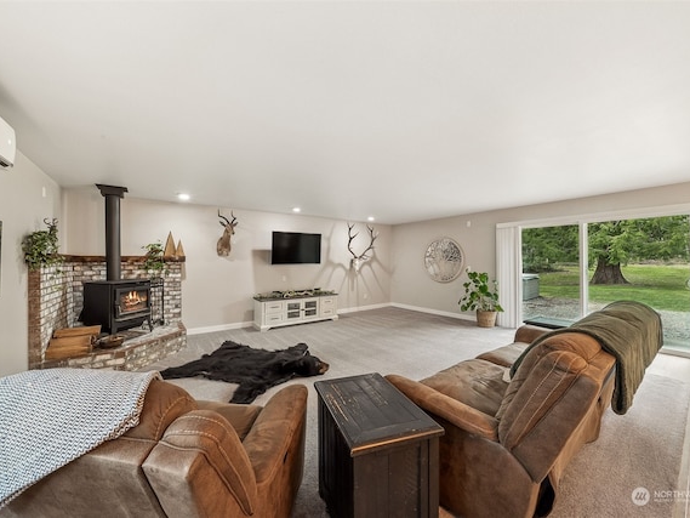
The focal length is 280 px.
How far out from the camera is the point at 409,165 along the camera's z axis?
303 centimetres

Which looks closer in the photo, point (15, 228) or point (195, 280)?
point (15, 228)

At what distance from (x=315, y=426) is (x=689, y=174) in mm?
4906

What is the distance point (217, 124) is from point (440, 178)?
101 inches

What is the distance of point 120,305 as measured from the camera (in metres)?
3.48

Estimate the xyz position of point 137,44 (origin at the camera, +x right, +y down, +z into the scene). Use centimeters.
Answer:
(-97, -100, 128)

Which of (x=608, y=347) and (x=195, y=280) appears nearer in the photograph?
(x=608, y=347)

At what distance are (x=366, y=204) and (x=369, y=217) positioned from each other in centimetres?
154

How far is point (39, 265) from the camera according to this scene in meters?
2.56

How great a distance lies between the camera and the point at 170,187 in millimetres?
3757

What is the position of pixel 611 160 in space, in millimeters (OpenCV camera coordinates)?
(2635, -975, 2936)

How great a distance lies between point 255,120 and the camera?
201cm

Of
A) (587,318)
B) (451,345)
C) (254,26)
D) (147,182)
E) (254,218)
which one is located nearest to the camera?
(254,26)

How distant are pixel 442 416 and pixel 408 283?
608 cm

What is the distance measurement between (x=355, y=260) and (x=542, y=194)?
3.87 metres

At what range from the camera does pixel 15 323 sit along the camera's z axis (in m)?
2.34

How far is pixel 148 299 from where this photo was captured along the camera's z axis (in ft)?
12.8

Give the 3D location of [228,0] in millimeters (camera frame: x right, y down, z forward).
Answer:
(-458, -1008, 1088)

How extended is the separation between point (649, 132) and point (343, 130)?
239cm

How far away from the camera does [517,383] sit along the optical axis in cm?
140

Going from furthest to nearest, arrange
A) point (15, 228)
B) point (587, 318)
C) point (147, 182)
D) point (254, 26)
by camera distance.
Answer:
point (147, 182)
point (15, 228)
point (587, 318)
point (254, 26)

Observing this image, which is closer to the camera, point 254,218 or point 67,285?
point 67,285

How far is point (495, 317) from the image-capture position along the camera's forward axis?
5606 millimetres
